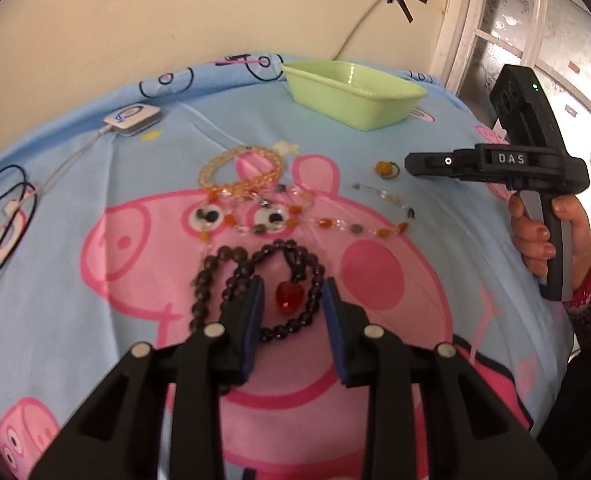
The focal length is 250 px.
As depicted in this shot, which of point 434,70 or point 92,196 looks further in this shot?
point 434,70

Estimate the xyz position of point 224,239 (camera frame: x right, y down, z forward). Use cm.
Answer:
(-4.4, 0.0, 15.0)

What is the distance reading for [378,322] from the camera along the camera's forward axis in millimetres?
126

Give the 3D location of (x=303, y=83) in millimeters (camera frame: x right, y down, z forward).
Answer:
(10, -194, 263)

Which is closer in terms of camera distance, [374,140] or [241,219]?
[241,219]

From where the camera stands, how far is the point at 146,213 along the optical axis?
15.5 cm

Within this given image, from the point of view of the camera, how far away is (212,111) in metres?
0.261

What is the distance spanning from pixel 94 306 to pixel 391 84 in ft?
1.494

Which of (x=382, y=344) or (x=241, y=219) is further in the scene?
(x=241, y=219)

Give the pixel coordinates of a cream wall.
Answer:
[208,24]

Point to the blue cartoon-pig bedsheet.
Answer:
(69, 294)

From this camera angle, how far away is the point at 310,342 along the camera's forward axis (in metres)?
0.117

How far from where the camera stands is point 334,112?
266 millimetres

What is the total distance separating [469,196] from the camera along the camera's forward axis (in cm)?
21.0

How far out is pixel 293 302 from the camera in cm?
12.4

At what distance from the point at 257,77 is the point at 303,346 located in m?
0.372

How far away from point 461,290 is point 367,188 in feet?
0.363

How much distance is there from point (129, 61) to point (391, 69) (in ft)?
1.752

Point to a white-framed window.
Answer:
(526,36)

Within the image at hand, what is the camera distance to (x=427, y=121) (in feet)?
1.078
